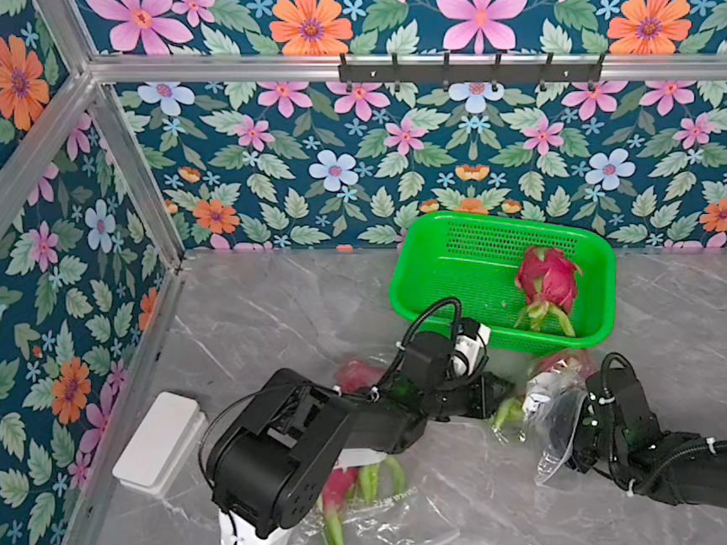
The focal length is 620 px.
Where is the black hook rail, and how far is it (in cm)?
(494, 73), 93.2 cm
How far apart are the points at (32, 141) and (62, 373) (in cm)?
33.7
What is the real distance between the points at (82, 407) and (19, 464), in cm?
14.6
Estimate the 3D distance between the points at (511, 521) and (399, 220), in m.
0.595
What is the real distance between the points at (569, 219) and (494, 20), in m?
0.417
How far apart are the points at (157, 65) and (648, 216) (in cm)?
89.7
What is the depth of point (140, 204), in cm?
113.8
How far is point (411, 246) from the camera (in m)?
1.141
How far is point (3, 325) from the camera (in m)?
0.804
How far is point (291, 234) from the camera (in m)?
1.224
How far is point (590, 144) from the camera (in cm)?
107.4
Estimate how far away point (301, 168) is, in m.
1.111
